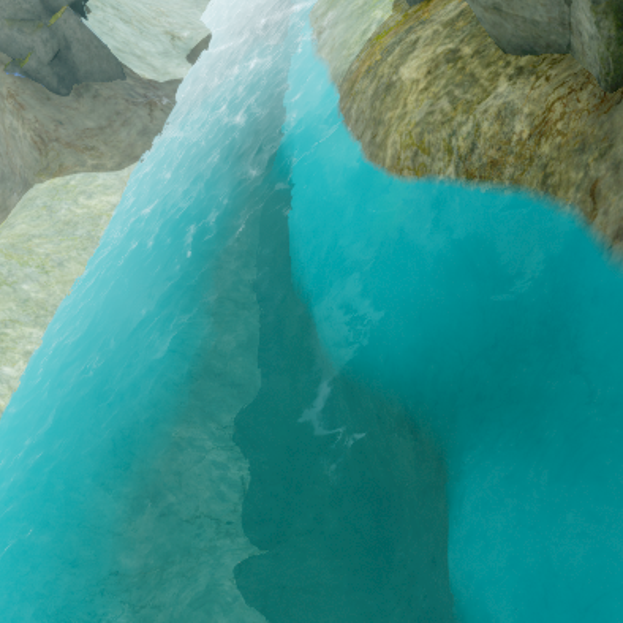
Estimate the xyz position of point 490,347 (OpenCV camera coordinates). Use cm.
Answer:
(353, 78, 1081)

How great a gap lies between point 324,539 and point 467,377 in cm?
932

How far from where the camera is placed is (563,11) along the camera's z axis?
8.89m

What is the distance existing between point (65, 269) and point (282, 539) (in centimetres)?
1721

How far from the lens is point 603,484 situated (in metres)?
7.46

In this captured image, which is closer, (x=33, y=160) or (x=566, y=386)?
(x=566, y=386)

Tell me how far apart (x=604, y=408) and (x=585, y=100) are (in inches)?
185

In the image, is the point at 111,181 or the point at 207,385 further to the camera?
the point at 111,181

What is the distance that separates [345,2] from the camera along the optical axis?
894 inches

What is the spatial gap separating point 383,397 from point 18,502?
13.8 metres

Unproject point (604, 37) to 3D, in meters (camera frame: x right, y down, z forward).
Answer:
(3.98, -3.74, 8.17)

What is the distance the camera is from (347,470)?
17.5 m

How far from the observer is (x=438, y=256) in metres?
12.0

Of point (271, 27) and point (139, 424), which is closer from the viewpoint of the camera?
point (139, 424)

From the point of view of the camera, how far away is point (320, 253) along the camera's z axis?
52.8ft

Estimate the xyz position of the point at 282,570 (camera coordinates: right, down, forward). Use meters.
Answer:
(-0.96, 8.39, 15.64)

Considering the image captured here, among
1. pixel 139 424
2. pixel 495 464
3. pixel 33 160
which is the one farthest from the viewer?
pixel 33 160

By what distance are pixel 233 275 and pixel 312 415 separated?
950cm

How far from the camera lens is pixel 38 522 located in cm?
1636

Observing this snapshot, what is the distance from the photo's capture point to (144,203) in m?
28.2

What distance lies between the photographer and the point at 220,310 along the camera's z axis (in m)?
23.9

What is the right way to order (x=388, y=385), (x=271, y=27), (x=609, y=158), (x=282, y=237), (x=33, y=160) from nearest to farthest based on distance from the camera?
(x=609, y=158) < (x=388, y=385) < (x=282, y=237) < (x=33, y=160) < (x=271, y=27)

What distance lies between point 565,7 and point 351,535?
15283 millimetres
